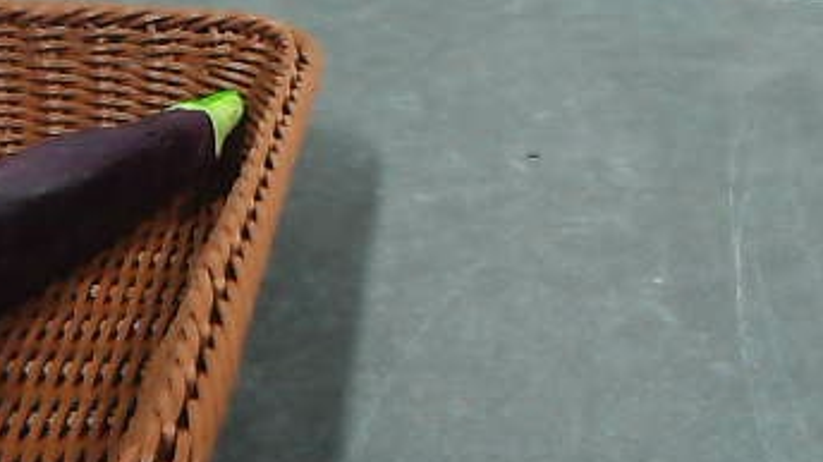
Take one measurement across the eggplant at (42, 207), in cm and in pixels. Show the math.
True span ≈ 4.1 cm
Opposite edges: (23, 150), (65, 275)
Span in the image = √((65 − 23)² + (275 − 150)²) = 132 px
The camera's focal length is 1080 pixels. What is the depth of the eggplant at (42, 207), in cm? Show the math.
Depth = focal length × true span / span in the image = 1080 × 4.1 / 132 = 33.5 cm
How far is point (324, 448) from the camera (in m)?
0.309
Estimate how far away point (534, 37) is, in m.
0.618
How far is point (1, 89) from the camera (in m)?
0.404
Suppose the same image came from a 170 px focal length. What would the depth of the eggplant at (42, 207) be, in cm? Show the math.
Depth = focal length × true span / span in the image = 170 × 4.1 / 132 = 5.3 cm
